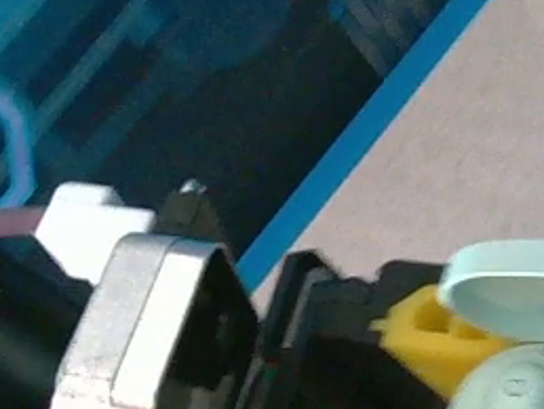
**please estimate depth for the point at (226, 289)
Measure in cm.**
Roughly 18 cm.

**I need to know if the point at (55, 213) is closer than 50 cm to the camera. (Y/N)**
Y.

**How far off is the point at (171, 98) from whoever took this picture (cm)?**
Roughly 79 cm.

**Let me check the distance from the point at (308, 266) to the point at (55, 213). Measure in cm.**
Roughly 8 cm.

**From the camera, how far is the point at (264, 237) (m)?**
Roughly 0.85 m.

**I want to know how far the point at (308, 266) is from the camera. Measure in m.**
Roughly 0.24 m.

